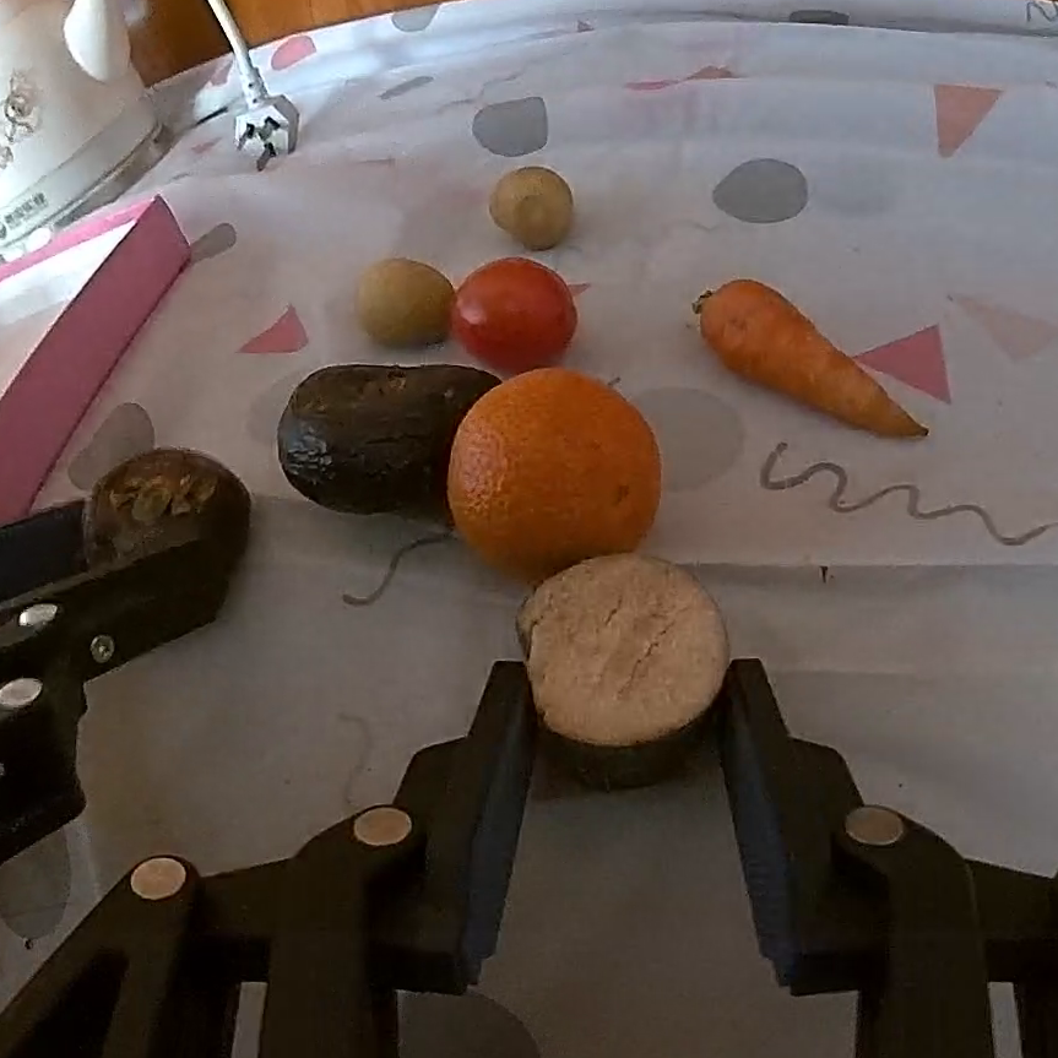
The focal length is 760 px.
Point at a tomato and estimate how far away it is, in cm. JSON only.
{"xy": [514, 320], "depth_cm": 17.4}
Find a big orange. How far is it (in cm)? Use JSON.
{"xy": [553, 470], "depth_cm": 12.5}
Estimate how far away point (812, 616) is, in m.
0.131
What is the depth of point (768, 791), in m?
0.085
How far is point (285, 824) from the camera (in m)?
0.116
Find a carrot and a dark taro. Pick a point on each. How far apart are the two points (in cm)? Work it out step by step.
Carrot: pixel (802, 359), depth ≈ 16.1 cm
Dark taro: pixel (379, 437), depth ≈ 14.5 cm
Offset in the image plane ≈ 9.0 cm
Depth offset = 16.1 − 14.5 = 1.6 cm
Total distance = √(offset in the image plane² + depth offset²) = √(9.0² + 1.6²) = 9.1 cm
